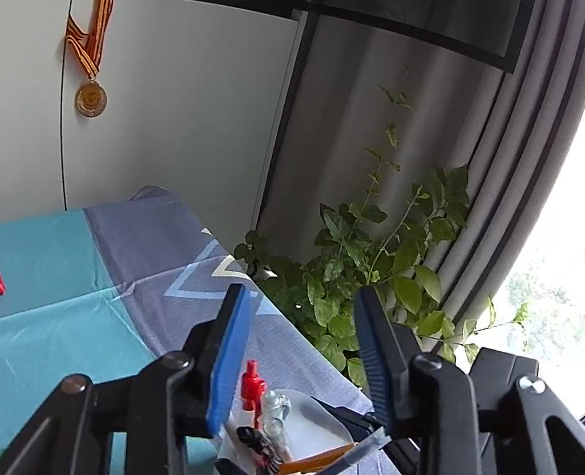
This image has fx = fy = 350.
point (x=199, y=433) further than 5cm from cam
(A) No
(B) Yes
B
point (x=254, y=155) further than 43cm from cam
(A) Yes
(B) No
A
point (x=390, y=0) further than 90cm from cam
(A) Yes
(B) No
B
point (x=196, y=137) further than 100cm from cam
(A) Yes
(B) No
B
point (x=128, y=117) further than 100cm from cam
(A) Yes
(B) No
B
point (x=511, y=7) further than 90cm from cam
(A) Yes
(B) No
B
